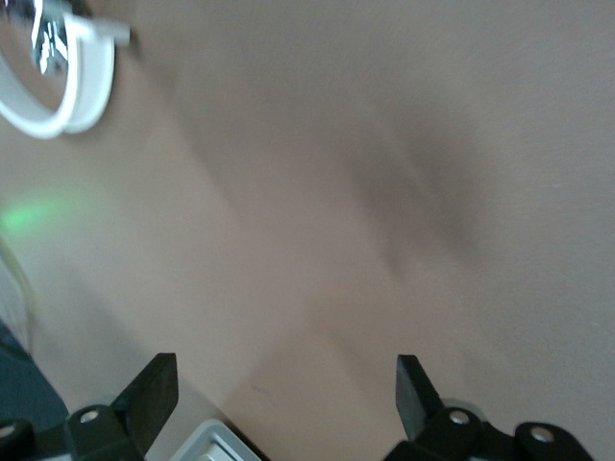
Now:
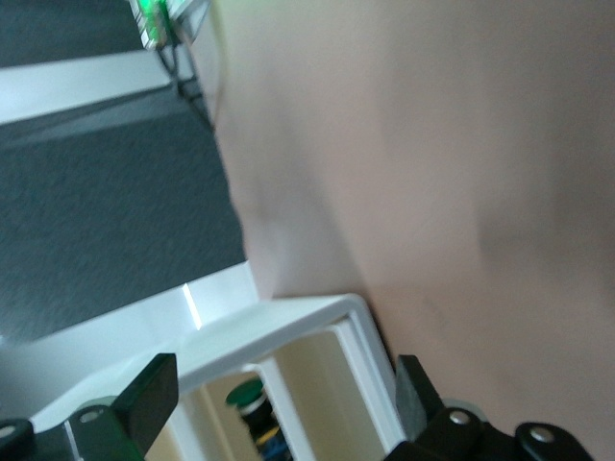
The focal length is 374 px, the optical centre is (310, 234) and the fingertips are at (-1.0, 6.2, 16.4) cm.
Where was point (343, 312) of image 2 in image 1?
[205, 439]
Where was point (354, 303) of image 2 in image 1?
[213, 427]
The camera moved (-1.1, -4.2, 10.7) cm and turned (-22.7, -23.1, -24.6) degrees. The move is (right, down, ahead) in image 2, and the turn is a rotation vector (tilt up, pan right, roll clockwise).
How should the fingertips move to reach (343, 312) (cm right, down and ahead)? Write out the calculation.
Match in image 1: (205, 439)
Lens distortion: small
With the camera's turn undone = (205, 439) rotated by (22.7, 23.1, 24.6) degrees = (324, 249)
Shift in y = 249 - 312 = -63 px
Pixels from centre = 249 - 234 = 15 px
Depth = (focal length * move down - pixels from centre * move ahead) / shift = (374 * (-4.2) - 15 * 10.7) / (-63) = (-1570.8 - 160.5) / (-63) = -1731.3 / (-63) = 27.5 cm
Right of the camera = (x - centre x) * depth / focal length = (343 - 310) * 27.5 / 374 = 2.4 cm
Down from the camera = (y - centre y) * depth / focal length = (312 - 234) * 27.5 / 374 = 5.7 cm
From the fingertips = (right, down, depth) - fingertips = (2.4, 5.7, 27.5) - (-1.0, 6.2, 16.4) = (3.4, -0.5, 11.1) cm
Would closing now pinch that exact spot? no
